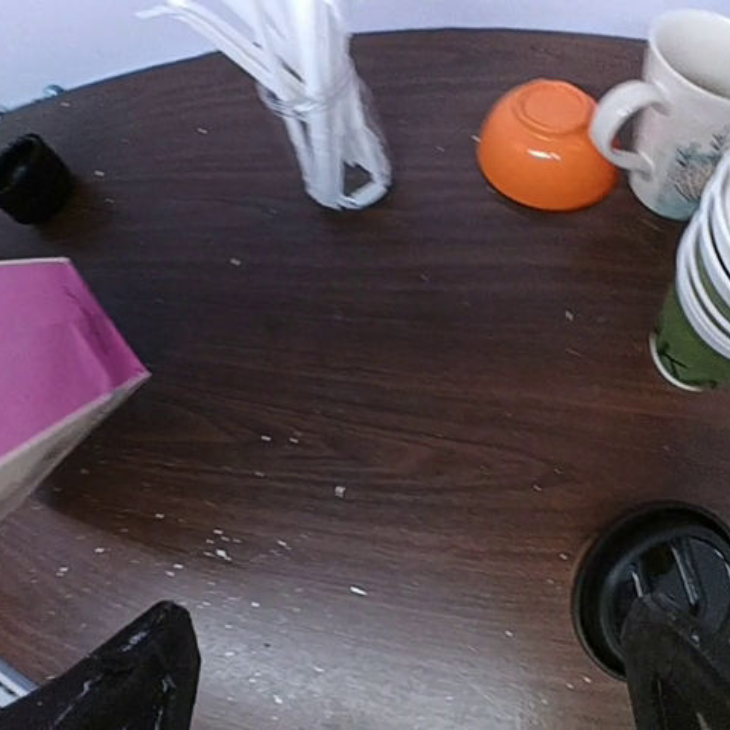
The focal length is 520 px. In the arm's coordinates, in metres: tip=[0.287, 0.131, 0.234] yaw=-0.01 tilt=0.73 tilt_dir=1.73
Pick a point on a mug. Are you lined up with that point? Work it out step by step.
Mug: at (707, 69)
Spot straight below the gripper: (463, 557)
Offset right in the picture ~ 0.186 m
Offset up in the picture ~ 0.282 m
Picture right, in the arm's axes = (cos(yaw), sin(yaw)) = (cos(-0.01), sin(-0.01)) = (1.000, -0.010)
Picture up, in the arm's axes = (-sin(yaw), cos(yaw)) = (0.010, 1.000)
Move = offset right * picture right + offset up * picture up = 0.186 * (1.000, -0.010) + 0.282 * (0.010, 1.000) = (0.189, 0.280) m
New position = tip + move = (0.287, 0.131) + (0.189, 0.280) = (0.476, 0.411) m
Length of the move = sqrt(0.189**2 + 0.280**2) = 0.338 m
Lined up (within 0.02 m)? 0.338 >= 0.02, so no
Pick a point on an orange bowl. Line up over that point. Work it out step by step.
Orange bowl: at (539, 158)
Spot straight below the gripper: (463, 557)
Offset right in the picture ~ 0.070 m
Offset up in the picture ~ 0.265 m
Picture right, in the arm's axes = (cos(yaw), sin(yaw)) = (cos(-0.01), sin(-0.01)) = (1.000, -0.010)
Picture up, in the arm's axes = (-sin(yaw), cos(yaw)) = (0.010, 1.000)
Move = offset right * picture right + offset up * picture up = 0.070 * (1.000, -0.010) + 0.265 * (0.010, 1.000) = (0.073, 0.264) m
New position = tip + move = (0.287, 0.131) + (0.073, 0.264) = (0.360, 0.395) m
Length of the move = sqrt(0.073**2 + 0.264**2) = 0.274 m
Lined up before moving (within 0.02 m)? 0.274 >= 0.02, so no
